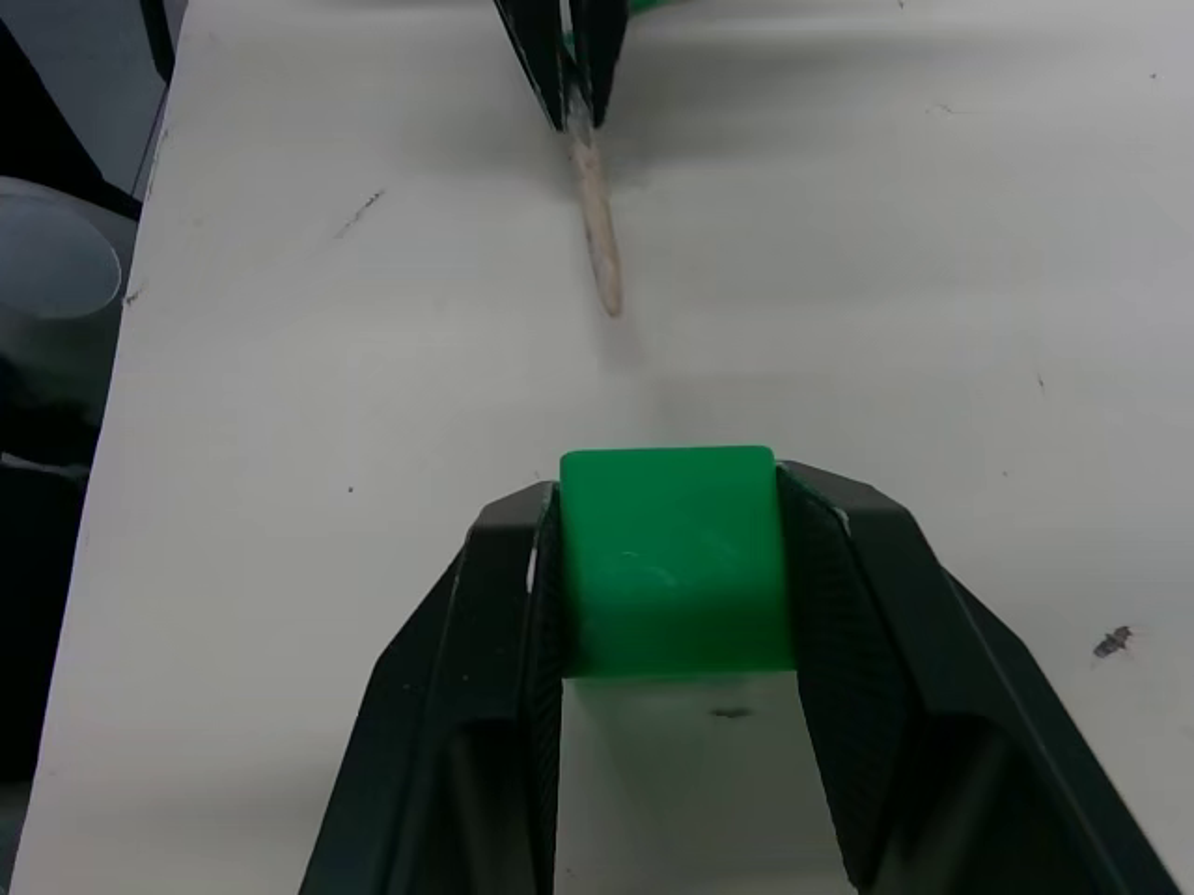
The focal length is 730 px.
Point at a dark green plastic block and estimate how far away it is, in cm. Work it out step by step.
Location: (668, 562)
Opposite edges: (670, 448), (681, 677)
Size in pixels = sqrt((681 - 670)^2 + (677 - 448)^2) = 229 px
Real size: about 2.7 cm
Distance = focal length * real size / size in pixels = 730 * 2.7 / 229 = 8.6 cm
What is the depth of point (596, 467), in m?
0.09
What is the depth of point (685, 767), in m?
0.10
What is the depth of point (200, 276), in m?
0.14
